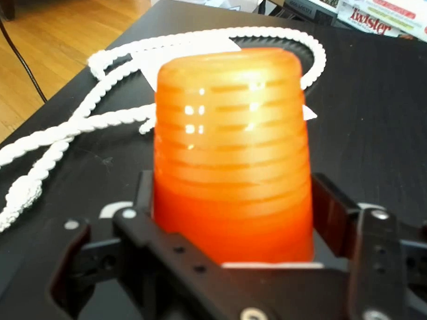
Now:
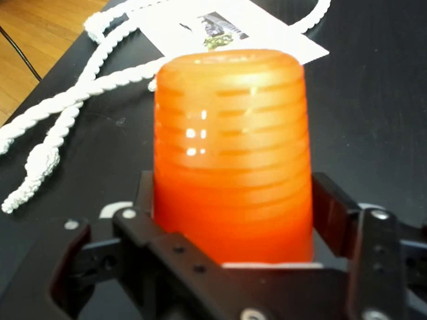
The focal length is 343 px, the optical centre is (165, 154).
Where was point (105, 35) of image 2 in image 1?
[106, 72]
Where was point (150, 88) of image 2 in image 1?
[140, 130]
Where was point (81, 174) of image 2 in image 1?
[59, 210]
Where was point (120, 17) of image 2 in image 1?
[124, 56]
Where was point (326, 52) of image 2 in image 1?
[315, 115]
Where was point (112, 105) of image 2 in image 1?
[102, 143]
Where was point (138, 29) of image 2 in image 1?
[139, 70]
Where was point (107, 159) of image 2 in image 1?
[87, 198]
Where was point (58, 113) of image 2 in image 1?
[48, 146]
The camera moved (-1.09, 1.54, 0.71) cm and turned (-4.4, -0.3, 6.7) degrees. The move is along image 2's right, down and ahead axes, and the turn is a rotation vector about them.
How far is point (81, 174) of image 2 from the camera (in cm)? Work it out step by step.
Match in image 1: (59, 210)
Lens distortion: small
Without the rotation = (59, 210) rotated by (4.4, 0.3, -6.7) degrees = (68, 195)
Parallax in y = 195 − 174 = 21 px
Pixels from centre = 195 − 154 = 41 px
Depth = (focal length × move down − pixels from centre × move ahead) / parallax = (343 × 1.54 − 41 × 0.71) / 21 = (528.22 − 29.11) / 21 = 499.11 / 21 = 23.8 cm
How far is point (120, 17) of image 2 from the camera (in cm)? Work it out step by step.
Match in image 1: (124, 56)
Lens distortion: small
Without the rotation = (124, 56) rotated by (4.4, 0.3, -6.7) degrees = (112, 33)
Parallax in y = 33 − 17 = 16 px
Pixels from centre = 33 − 154 = -121 px
Depth = (focal length × move down − pixels from centre × move ahead) / parallax = (343 × 1.54 − (-121) × 0.71) / 16 = (528.22 − (-85.91)) / 16 = 614.13 / 16 = 38.4 cm
